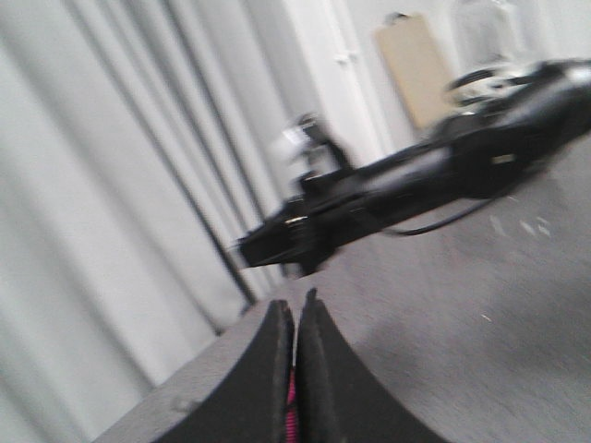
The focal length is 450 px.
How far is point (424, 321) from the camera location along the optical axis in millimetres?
636

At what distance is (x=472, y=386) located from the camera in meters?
0.502

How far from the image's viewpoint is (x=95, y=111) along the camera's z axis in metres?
0.702

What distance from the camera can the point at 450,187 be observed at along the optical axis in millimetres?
359

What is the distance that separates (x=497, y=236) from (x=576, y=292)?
208 millimetres

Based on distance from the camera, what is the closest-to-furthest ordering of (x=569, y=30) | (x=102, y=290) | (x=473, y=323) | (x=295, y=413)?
1. (x=295, y=413)
2. (x=473, y=323)
3. (x=102, y=290)
4. (x=569, y=30)

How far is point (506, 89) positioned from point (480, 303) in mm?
375

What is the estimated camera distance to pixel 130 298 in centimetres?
69.8

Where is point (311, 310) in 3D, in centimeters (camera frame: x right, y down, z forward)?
(0.3, 2.4, 10.0)

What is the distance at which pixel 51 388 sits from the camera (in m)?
0.626

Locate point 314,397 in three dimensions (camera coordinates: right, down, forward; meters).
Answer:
(0.003, 0.034, 0.078)

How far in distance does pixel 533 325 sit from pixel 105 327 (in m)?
0.595

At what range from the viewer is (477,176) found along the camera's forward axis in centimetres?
35.0

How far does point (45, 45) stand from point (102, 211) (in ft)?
0.820

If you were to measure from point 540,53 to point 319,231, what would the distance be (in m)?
1.144

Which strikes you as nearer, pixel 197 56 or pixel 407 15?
pixel 197 56

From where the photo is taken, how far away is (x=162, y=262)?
0.745 meters

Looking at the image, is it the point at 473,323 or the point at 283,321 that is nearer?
the point at 283,321

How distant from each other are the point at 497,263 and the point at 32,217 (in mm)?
680

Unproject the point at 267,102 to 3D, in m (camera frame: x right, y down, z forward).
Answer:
(-0.060, -0.204, 0.939)

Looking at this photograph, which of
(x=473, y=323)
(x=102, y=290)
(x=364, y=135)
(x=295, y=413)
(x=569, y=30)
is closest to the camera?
(x=295, y=413)

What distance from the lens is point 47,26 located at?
654mm

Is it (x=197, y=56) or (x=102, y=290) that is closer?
(x=102, y=290)
